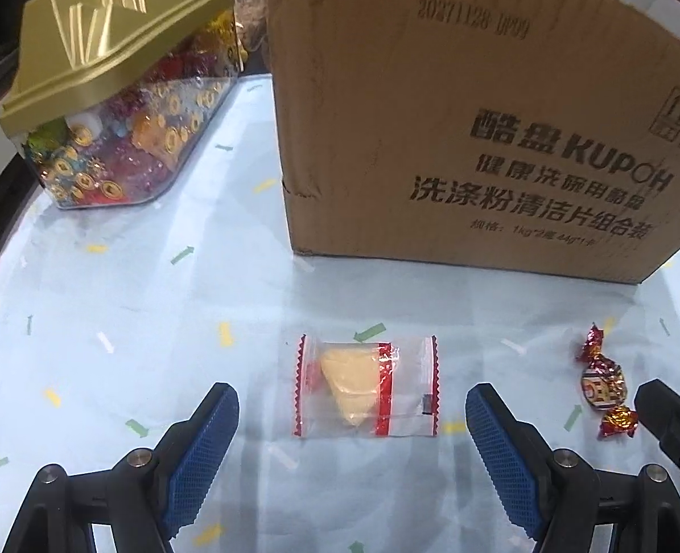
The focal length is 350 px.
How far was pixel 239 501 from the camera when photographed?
0.12 metres

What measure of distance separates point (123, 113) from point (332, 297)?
0.16 meters

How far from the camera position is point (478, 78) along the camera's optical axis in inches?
3.50

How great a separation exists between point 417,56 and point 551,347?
0.15 m

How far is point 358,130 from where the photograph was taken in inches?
4.39

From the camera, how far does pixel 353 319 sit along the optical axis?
16.1 cm

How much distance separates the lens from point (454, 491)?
11.8cm

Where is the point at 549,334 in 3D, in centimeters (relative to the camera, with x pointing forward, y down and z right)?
(15.7, 2.9, 10.9)

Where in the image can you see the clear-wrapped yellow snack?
(365,388)

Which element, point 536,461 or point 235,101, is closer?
point 536,461

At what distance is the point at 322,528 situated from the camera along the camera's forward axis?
111 mm

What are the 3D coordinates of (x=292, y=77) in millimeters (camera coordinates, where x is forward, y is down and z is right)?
(95, -62, -15)

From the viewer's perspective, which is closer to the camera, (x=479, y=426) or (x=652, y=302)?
(x=479, y=426)

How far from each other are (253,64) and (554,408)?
401 mm

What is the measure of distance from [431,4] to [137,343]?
18.2 cm

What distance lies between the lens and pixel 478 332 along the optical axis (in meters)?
0.16

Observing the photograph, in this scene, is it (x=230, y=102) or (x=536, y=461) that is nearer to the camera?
(x=536, y=461)

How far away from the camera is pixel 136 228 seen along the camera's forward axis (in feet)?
0.63
